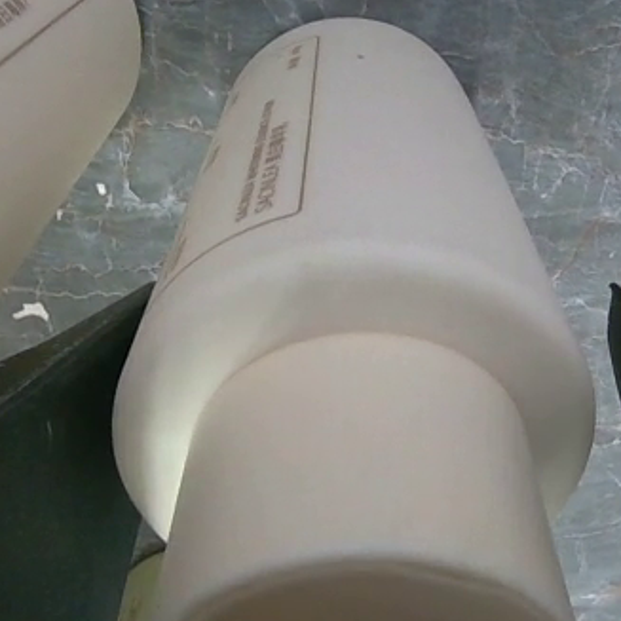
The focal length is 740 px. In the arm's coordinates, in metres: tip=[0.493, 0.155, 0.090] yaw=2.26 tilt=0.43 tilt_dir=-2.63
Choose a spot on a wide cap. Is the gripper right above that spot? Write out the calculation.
Wide cap: at (361, 477)
Where the gripper would land: (372, 165)
Gap right in the picture ≈ -0.009 m
Gap up in the picture ≈ 0.025 m (as if seen from straight overhead; perspective puts the point's pixel below the landing spot)
Picture right, in the arm's axes = (cos(yaw), sin(yaw)) = (cos(2.26), sin(2.26)) = (-0.636, 0.772)
Picture up, in the arm's axes = (-sin(yaw), cos(yaw)) = (-0.772, -0.636)
Move = gap right × picture right + gap up × picture up = -0.009 × (-0.636, 0.772) + 0.025 × (-0.772, -0.636) = (-0.014, -0.023) m
New position = tip + move = (0.493, 0.155) + (-0.014, -0.023) = (0.479, 0.132) m
Distance to move = √((-0.014)² + (-0.023)²) = 0.027 m
Lined up (within 0.02 m)? 0.027 ≥ 0.02, so no
